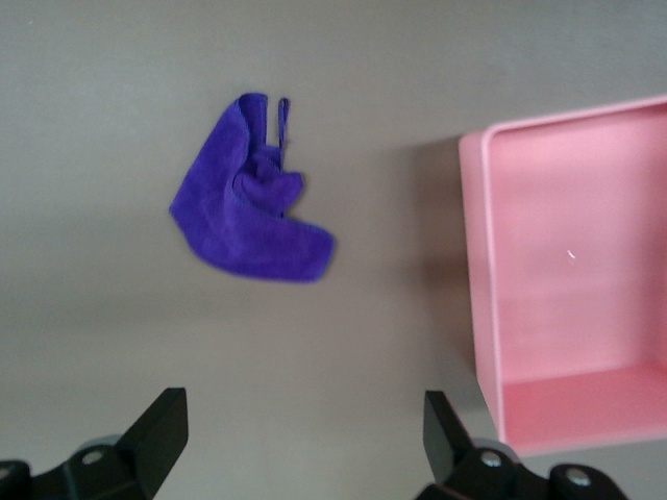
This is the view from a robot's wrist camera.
Where along the depth axis is the surface at x=260, y=465, counting from the camera? Use metres. Answer: 0.528
Tell me the distance between the camera and the deep purple fabric cloth at pixel x=250, y=208. Use metres. Answer: 0.382
What's the straight distance from the surface at x=619, y=151 over to the deep purple fabric cloth at pixel x=250, y=208? Use metres. Answer: 0.377
Find the depth of the surface at x=564, y=357. Use metres. Answer: 0.476
